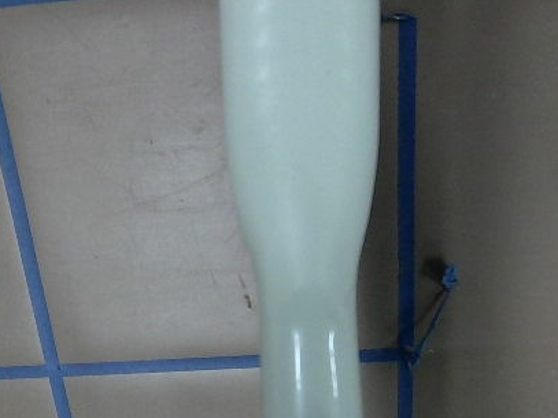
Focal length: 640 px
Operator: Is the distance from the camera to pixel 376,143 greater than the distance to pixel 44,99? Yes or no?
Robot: No.
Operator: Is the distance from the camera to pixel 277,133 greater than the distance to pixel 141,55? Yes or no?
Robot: No.
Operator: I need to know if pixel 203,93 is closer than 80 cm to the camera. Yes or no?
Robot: Yes.
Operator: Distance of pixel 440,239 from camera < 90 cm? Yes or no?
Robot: Yes.
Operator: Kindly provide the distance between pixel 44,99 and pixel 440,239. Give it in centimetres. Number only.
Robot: 25.3
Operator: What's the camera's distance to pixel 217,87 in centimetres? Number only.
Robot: 37.3
